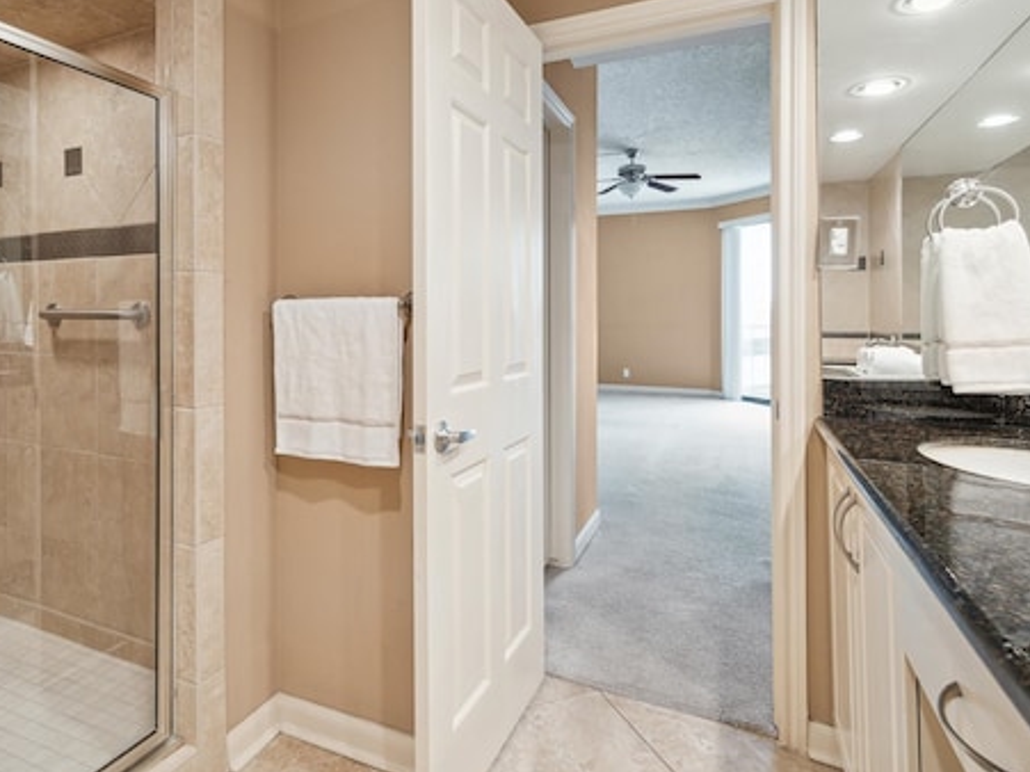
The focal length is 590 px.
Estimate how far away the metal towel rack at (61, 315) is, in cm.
186.6
